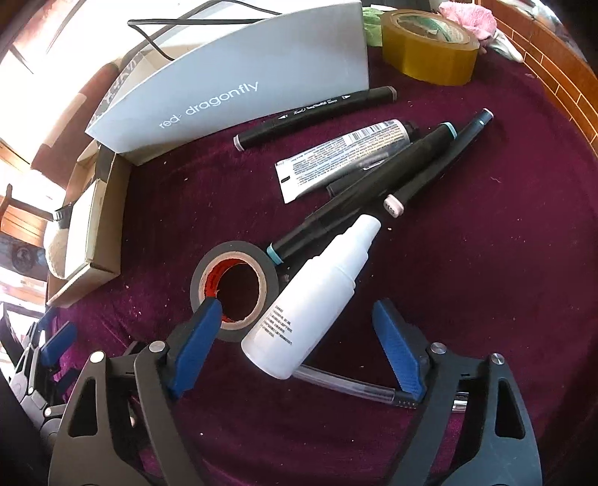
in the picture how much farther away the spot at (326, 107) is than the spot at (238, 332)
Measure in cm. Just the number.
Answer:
3.8
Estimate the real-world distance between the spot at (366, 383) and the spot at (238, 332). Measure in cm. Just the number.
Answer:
7.6
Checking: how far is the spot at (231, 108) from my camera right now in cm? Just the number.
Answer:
17.5
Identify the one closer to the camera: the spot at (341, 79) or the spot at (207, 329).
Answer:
spot at (207, 329)
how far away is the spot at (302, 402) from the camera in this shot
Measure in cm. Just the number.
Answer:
10.8
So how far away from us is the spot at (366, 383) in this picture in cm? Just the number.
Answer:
10.3
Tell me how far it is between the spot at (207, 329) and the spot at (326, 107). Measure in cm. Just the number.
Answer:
17.4
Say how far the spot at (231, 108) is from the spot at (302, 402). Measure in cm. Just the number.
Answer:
22.9
